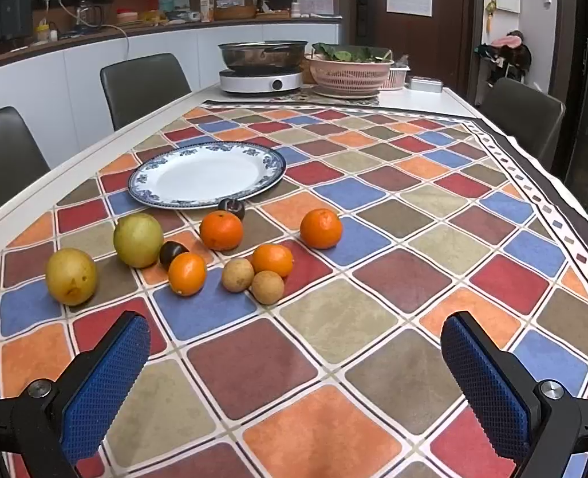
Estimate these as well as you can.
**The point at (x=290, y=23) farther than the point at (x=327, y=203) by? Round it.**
139 centimeters.

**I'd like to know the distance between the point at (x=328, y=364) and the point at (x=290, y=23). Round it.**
206 centimeters.

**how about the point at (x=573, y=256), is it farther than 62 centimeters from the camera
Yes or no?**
No.

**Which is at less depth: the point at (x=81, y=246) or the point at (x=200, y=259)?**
The point at (x=200, y=259).

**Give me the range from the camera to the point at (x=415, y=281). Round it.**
29 centimeters.

